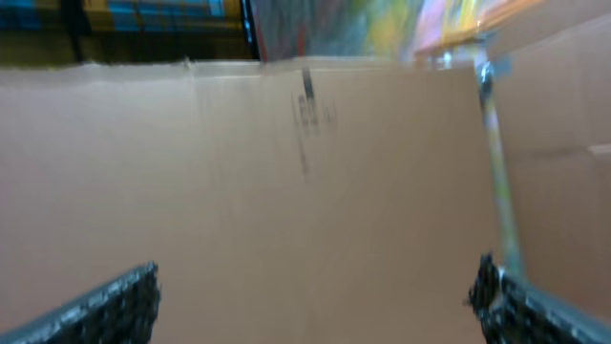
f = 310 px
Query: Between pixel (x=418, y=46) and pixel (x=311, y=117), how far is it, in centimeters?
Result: 67.9 cm
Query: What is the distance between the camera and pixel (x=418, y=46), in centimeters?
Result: 111.7 cm
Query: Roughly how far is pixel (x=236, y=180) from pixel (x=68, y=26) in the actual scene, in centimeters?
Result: 217.4 cm
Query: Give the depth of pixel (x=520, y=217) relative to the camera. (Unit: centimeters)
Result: 95.5 cm
